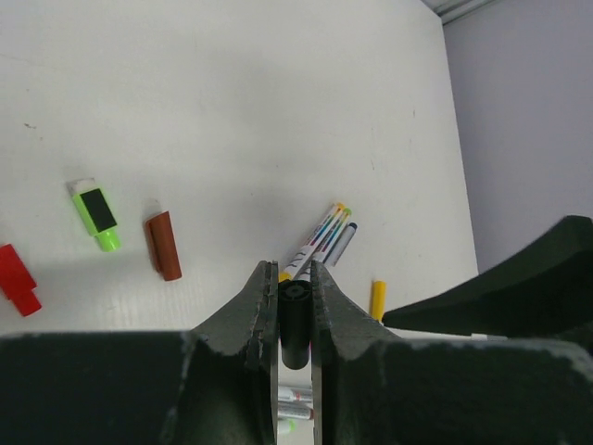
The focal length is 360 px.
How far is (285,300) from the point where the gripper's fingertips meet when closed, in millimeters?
31

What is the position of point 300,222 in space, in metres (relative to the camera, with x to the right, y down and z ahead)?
(0.003, -0.003, 0.318)

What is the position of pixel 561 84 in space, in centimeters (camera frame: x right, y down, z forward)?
(41.0, -21.8, 55.5)

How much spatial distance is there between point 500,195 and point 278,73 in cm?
48.2

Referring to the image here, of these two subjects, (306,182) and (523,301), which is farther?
(306,182)

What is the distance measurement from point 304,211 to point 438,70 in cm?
43.2

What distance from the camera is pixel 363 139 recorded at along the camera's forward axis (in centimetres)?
40.7

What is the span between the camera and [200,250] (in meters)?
0.245

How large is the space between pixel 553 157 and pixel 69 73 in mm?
647

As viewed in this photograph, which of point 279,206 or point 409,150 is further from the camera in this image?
point 409,150

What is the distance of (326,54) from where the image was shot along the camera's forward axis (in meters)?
0.377

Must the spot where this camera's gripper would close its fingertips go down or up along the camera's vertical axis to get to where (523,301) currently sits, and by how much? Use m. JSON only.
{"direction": "down", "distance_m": 0.021}

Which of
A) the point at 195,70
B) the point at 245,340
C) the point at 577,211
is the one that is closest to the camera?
the point at 245,340

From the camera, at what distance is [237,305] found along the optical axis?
0.095 meters

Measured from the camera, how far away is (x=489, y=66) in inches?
24.54

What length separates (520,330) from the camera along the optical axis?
20.6 centimetres

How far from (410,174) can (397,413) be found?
0.472 metres

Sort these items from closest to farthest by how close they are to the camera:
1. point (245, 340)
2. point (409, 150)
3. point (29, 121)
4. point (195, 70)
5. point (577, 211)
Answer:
point (245, 340) < point (29, 121) < point (195, 70) < point (409, 150) < point (577, 211)

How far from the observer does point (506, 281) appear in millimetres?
183

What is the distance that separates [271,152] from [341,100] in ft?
0.422

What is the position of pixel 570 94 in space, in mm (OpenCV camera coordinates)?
(418, -202, 549)

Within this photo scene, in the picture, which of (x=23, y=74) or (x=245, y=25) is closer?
(x=23, y=74)

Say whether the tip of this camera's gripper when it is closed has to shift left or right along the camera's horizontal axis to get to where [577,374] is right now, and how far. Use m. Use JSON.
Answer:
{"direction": "right", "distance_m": 0.024}

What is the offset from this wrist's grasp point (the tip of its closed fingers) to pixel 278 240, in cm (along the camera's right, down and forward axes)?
(-1.5, -0.6, 14.7)

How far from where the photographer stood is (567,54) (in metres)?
0.549

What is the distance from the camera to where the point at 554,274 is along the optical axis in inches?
6.61

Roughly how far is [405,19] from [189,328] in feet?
1.728
